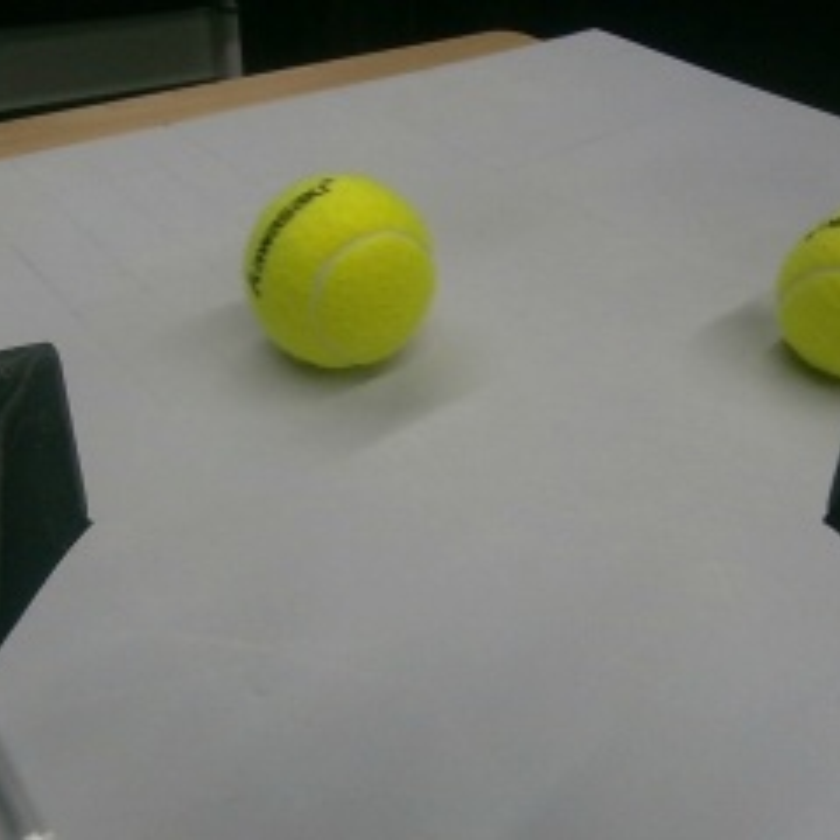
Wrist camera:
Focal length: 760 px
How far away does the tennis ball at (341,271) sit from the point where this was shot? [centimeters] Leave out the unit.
24.1

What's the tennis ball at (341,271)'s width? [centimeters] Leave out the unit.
6.2

